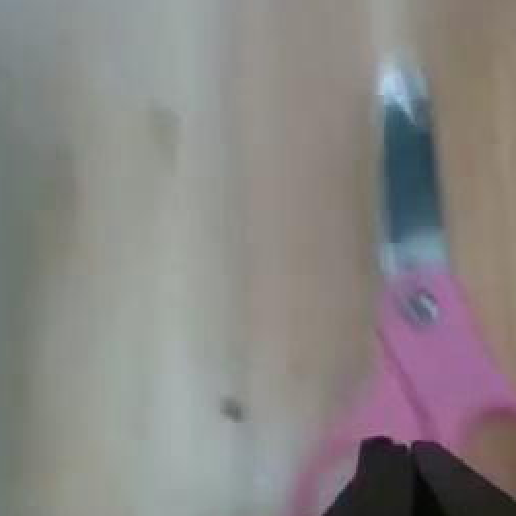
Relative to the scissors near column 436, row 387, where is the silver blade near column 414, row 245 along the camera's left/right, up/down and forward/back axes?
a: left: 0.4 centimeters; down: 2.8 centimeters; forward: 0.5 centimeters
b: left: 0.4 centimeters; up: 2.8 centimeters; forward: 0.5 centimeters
b: left: 0.4 centimeters; up: 2.8 centimeters; forward: 0.5 centimeters
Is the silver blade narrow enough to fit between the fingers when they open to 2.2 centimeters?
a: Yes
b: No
a: Yes
